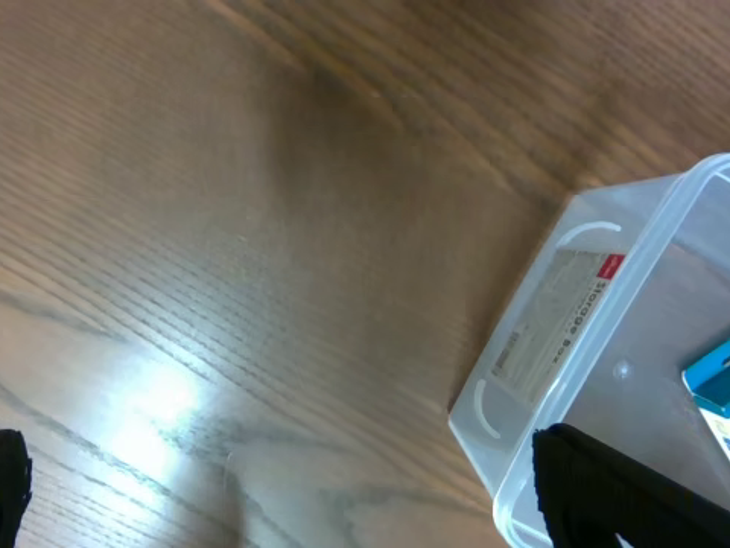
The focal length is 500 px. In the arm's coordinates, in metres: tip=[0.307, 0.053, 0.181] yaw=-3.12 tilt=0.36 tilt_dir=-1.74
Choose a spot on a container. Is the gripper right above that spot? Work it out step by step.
Container: at (679, 283)
Spot straight below the gripper: (273, 299)
Offset right in the picture: about 0.248 m
Offset up in the picture: about 0.011 m
Picture right, in the arm's axes = (cos(yaw), sin(yaw)) = (cos(-3.12), sin(-3.12)) = (-1.000, -0.022)
Picture up, in the arm's axes = (-sin(yaw), cos(yaw)) = (0.022, -1.000)
Move = offset right * picture right + offset up * picture up = 0.248 * (-1.000, -0.022) + 0.011 * (0.022, -1.000) = (-0.248, -0.016) m
New position = tip + move = (0.307, 0.053) + (-0.248, -0.016) = (0.059, 0.037) m
Distance to move = sqrt((-0.248)^2 + (-0.016)^2) = 0.249 m
Lined up (within 0.02 m)? 0.249 >= 0.02, so no
